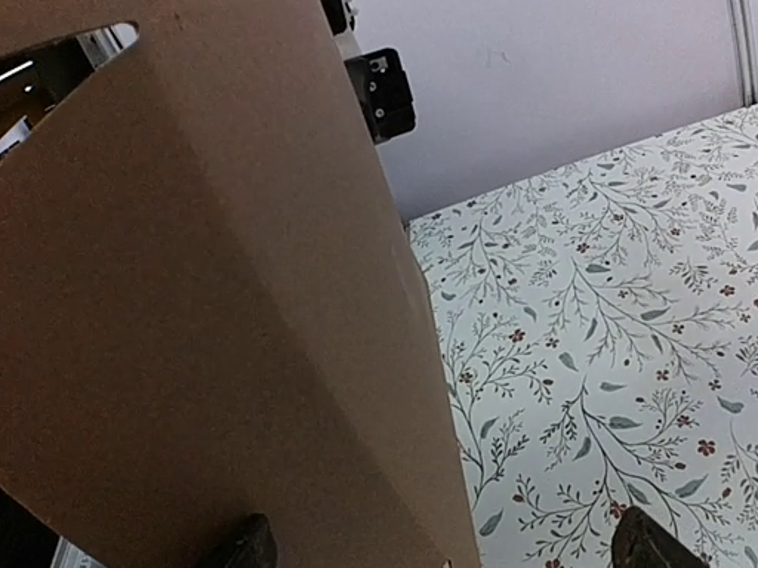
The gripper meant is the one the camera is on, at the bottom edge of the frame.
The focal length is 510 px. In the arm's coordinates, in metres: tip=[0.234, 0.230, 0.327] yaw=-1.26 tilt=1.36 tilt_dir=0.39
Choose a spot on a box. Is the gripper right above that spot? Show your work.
Box: at (200, 346)
Going straight down, the gripper lands: below the picture
Offset right in the picture ≈ -0.023 m
Offset up in the picture ≈ 0.014 m
Picture right, in the arm's axes = (cos(yaw), sin(yaw)) = (cos(-1.26), sin(-1.26)) = (0.306, -0.952)
Picture up, in the arm's axes = (-sin(yaw), cos(yaw)) = (0.952, 0.306)
Move = offset right · picture right + offset up · picture up = -0.023 · (0.306, -0.952) + 0.014 · (0.952, 0.306) = (0.006, 0.026) m
Target = tip + move = (0.234, 0.230) + (0.006, 0.026) = (0.240, 0.256) m
Length of the move = √(0.006² + 0.026²) = 0.027 m
Lined up (within 0.02 m)? 0.027 ≥ 0.02, so no
